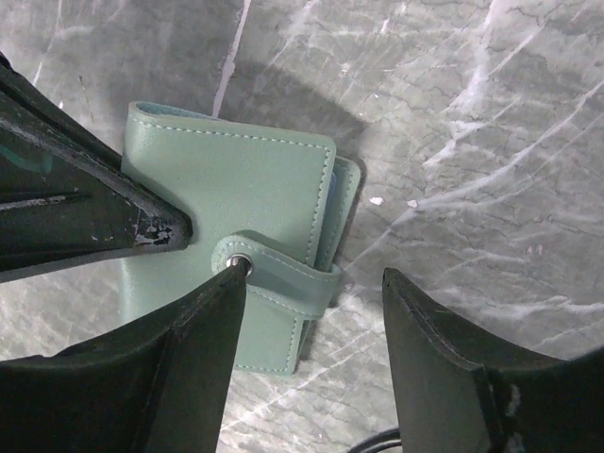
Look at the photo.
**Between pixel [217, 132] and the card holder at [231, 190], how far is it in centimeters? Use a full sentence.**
The vector from the card holder at [231, 190] to pixel [217, 132] has a length of 2.1 cm.

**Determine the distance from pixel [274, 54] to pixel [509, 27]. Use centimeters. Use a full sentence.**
The estimated distance from pixel [509, 27] to pixel [274, 54] is 8.2 cm.

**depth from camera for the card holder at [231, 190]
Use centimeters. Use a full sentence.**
The card holder at [231, 190] has a depth from the camera of 14.7 cm.

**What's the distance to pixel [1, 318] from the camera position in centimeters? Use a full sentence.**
The z-distance from the camera to pixel [1, 318] is 32.5 cm.

